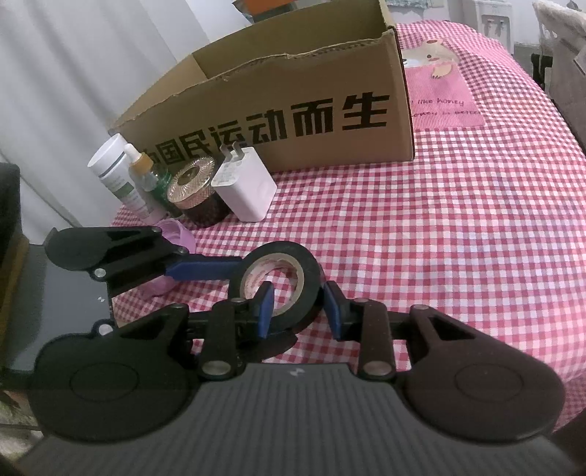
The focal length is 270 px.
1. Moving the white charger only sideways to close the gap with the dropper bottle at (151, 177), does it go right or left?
left
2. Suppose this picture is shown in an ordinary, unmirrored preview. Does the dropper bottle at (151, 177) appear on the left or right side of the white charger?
left
